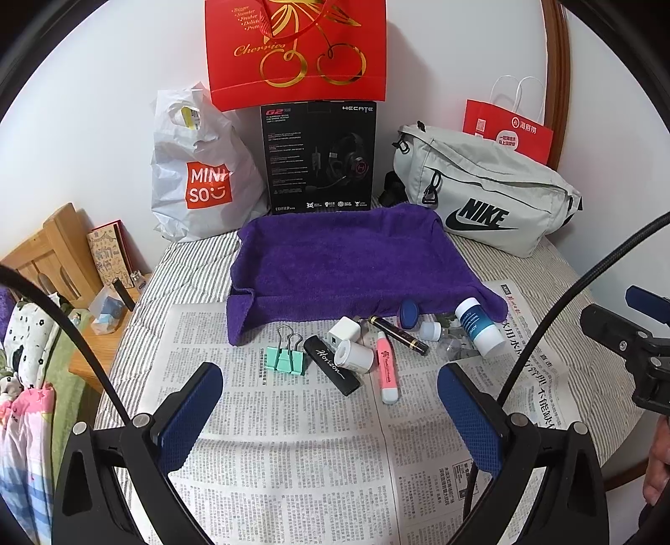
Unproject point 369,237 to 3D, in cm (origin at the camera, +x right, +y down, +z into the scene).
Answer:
(6.9, -9.5, 44.6)

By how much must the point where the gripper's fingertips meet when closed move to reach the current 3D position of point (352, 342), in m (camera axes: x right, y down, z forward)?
(0.023, 0.017, 0.130)

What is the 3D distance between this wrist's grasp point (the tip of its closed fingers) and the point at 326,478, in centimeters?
14.2

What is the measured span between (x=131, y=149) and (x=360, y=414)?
2.482 ft

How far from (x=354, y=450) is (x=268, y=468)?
82 mm

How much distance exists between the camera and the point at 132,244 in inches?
24.49

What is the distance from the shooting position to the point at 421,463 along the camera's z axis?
190 mm

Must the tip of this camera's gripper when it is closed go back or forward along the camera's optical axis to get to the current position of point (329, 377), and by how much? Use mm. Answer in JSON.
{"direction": "forward", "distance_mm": 130}

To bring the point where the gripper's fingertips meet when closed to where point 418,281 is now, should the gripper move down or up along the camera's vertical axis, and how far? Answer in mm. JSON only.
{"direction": "up", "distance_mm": 50}

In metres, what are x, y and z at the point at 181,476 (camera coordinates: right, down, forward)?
(-0.148, 0.183, 0.172)

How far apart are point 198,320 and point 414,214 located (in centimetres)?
40.6

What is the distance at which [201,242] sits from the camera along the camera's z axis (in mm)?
463

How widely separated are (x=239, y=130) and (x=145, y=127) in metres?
0.28

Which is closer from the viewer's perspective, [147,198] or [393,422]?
[393,422]

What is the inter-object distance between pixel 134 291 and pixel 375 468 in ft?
2.55

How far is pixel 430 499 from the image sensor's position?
0.533ft

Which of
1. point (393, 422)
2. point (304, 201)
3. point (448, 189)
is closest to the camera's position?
point (393, 422)

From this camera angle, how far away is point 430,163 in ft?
1.31

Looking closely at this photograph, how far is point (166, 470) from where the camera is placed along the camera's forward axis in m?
0.05

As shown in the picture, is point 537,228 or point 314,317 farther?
point 537,228

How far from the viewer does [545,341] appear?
27.7 centimetres

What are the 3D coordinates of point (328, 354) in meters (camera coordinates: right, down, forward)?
(-0.002, 0.069, 0.275)

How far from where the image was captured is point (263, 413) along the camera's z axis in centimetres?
23.5

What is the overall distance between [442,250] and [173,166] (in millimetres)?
495

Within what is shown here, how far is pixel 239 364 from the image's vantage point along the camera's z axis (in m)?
0.28

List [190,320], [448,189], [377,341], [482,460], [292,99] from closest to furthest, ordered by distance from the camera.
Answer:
[482,460] → [377,341] → [190,320] → [292,99] → [448,189]

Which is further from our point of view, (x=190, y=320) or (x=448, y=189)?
(x=448, y=189)
